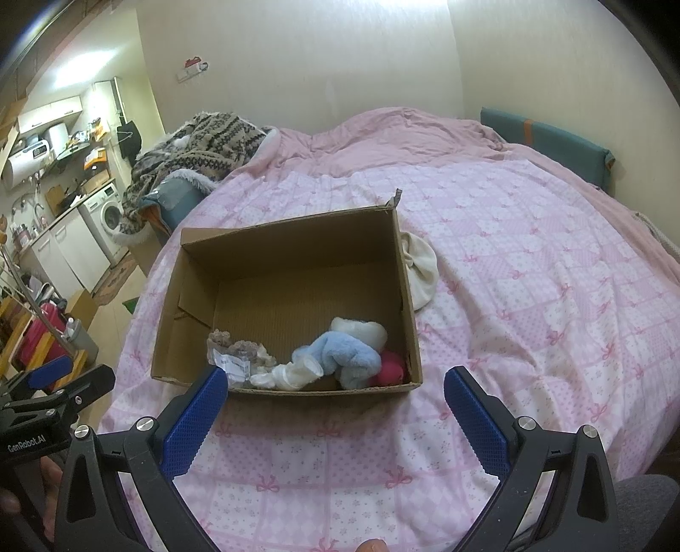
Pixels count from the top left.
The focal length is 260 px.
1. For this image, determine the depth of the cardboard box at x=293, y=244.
0.320 m.
